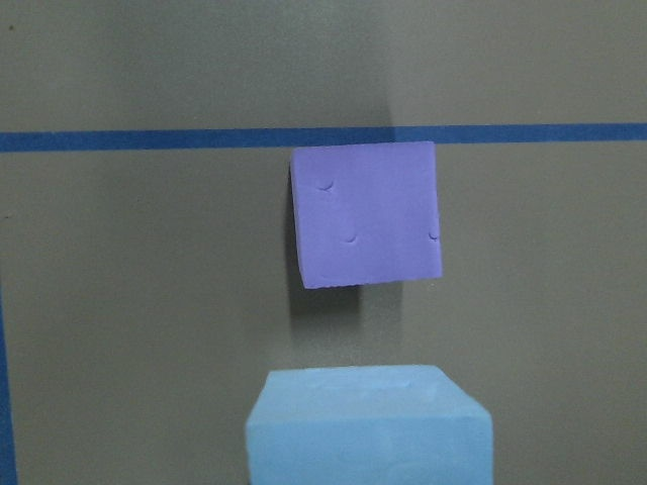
The estimated depth of the point at 576,214 from the camera is 11 in.
From the lens, the point at 123,141 is about 10 in away.
The point at 123,141 and the point at 370,313 sit about 6 in from each other.
